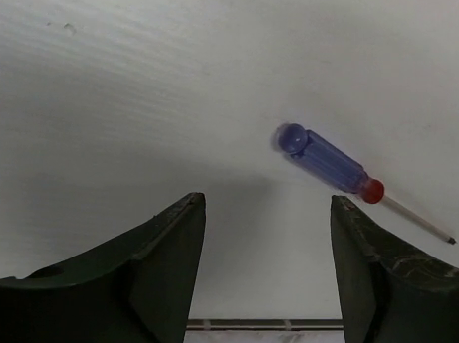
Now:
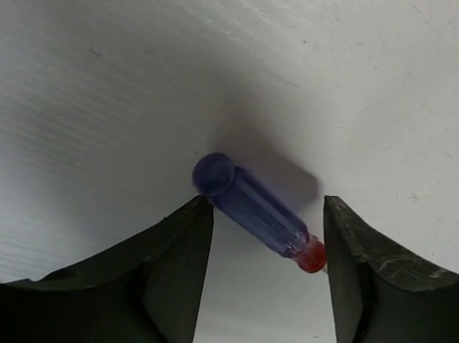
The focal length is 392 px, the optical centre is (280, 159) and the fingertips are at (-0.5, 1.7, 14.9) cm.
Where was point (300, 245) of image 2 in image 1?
[363, 181]
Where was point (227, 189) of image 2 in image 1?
[307, 143]
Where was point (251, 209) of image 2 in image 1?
[321, 157]
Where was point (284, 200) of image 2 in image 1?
[343, 150]
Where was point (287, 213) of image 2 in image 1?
[349, 159]
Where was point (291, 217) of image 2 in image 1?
[353, 161]
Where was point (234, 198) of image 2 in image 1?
[308, 151]
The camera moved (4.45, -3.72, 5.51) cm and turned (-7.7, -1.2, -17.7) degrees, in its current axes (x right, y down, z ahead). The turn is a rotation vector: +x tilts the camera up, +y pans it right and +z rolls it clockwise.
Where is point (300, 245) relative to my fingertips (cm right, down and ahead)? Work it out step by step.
Match in image 1: (363, 181)
Lens distortion: small
Without the rotation = (363, 181) rotated by (7.7, 1.2, 17.7) degrees = (369, 155)
Parallax in y = 155 - 245 = -90 px
Pixels from centre = 155 - 159 = -4 px
Depth = (focal length × move down - pixels from centre × move ahead) / parallax = (392 × (-3.72) - (-4) × 5.51) / (-90) = (-1458.24 - (-22.04)) / (-90) = -1436.2 / (-90) = 16.0 cm
Right of the camera = (x - centre x) × depth / focal length = (300 - 280) × 16.0 / 392 = 0.8 cm
Down from the camera = (y - centre y) × depth / focal length = (245 - 159) × 16.0 / 392 = 3.5 cm
Offset = (right, down, depth) - fingertips = (0.8, 3.5, 16.0) - (-0.5, 1.7, 14.9) = (1.3, 1.8, 1.1) cm
Between the fingers? no
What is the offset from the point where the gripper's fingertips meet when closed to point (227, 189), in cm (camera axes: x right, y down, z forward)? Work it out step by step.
Match in image 1: (307, 143)
Lens distortion: small
Without the rotation = (307, 143) rotated by (7.7, 1.2, 17.7) degrees = (327, 101)
Parallax in x = 327 - 227 = 100 px
Pixels from centre = 327 - 280 = 47 px
Depth = (focal length × move right - pixels from centre × move ahead) / parallax = (392 × 4.45 - 47 × 5.51) / 100 = (1744.4 - 258.97) / 100 = 1485.43 / 100 = 14.9 cm
Right of the camera = (x - centre x) × depth / focal length = (227 - 280) × 14.9 / 392 = -2.0 cm
Down from the camera = (y - centre y) × depth / focal length = (189 - 159) × 14.9 / 392 = 1.1 cm
Offset = (right, down, depth) - fingertips = (-2.0, 1.1, 14.9) - (-0.5, 1.7, 14.9) = (-1.5, -0.6, 0.0) cm
Between the fingers? yes
